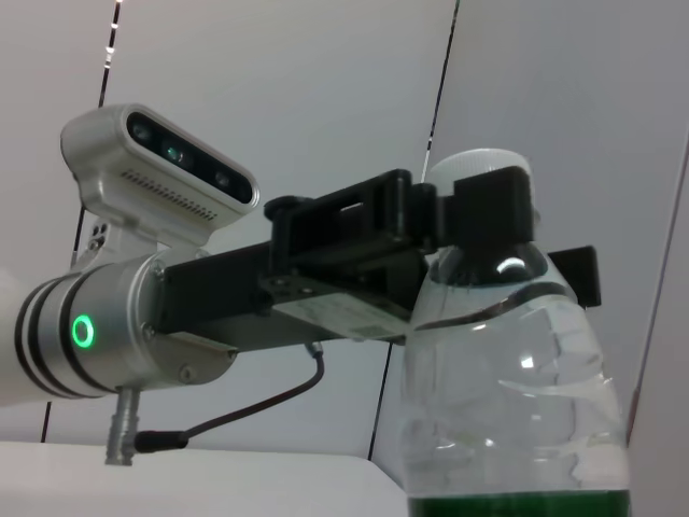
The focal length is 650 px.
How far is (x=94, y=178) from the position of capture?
0.285 metres

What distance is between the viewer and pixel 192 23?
0.741 metres

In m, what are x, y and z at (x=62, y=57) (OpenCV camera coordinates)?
(-0.302, -0.212, 0.689)

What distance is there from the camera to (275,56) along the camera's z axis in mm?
777

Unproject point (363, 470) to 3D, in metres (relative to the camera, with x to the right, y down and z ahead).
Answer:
(0.014, 0.264, 0.823)

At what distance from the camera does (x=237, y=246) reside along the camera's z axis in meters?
0.784

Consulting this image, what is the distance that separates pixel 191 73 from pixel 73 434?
427mm

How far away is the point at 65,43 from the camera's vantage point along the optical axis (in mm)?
688

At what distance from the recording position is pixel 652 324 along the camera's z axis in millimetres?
509

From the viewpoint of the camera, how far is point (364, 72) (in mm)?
820

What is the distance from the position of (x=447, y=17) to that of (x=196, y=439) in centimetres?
62.0

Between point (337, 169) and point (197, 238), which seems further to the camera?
point (337, 169)

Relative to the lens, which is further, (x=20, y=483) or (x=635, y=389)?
(x=20, y=483)

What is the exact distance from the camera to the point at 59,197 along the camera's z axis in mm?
704

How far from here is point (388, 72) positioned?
0.832 m

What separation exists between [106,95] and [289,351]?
36.5 cm

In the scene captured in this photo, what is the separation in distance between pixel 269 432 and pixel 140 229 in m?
0.575

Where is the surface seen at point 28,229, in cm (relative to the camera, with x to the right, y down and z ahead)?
(-34.2, -3.2, 69.7)

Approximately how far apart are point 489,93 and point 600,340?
343mm

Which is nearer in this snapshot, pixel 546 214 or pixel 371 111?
pixel 546 214

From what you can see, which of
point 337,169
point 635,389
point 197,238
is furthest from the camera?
point 337,169

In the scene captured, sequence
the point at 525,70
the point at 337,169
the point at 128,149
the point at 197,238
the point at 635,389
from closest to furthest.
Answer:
the point at 128,149 < the point at 197,238 < the point at 635,389 < the point at 525,70 < the point at 337,169

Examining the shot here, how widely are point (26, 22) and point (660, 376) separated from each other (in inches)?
26.68
